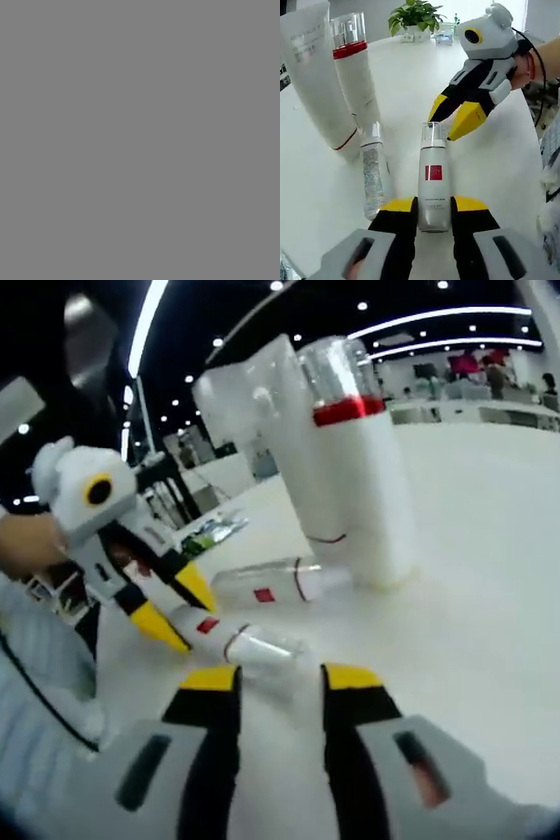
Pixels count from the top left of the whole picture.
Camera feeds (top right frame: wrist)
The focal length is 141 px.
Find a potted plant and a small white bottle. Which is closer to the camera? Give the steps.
Potted plant: pixel (415, 17), depth ≈ 68.8 cm
Small white bottle: pixel (433, 183), depth ≈ 11.5 cm
Depths: 11.5 < 68.8
Closer: small white bottle
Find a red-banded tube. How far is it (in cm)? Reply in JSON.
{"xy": [355, 77], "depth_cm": 14.6}
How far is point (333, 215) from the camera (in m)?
0.11
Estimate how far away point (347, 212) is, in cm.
11.4
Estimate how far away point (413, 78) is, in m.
0.34
